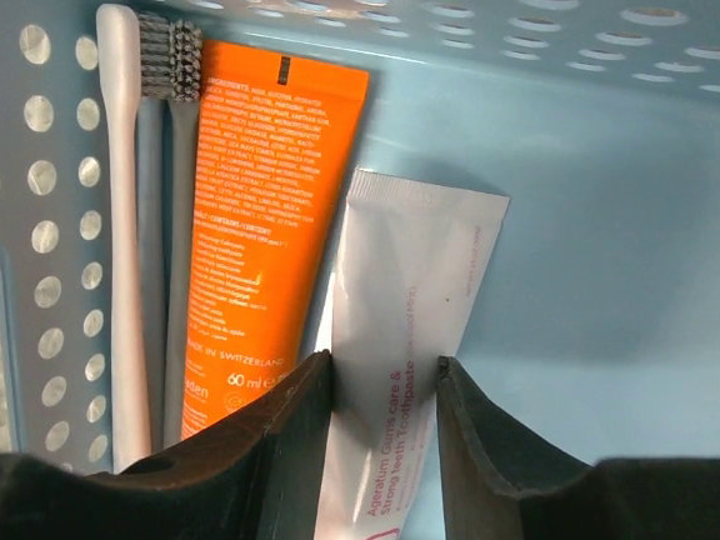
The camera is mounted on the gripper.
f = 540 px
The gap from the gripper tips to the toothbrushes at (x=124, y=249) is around 76 millimetres.
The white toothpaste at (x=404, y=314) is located 20 millimetres from the end effector's fingertips.
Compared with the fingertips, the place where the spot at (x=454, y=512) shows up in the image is lower.
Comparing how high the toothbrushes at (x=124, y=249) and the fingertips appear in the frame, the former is higher.
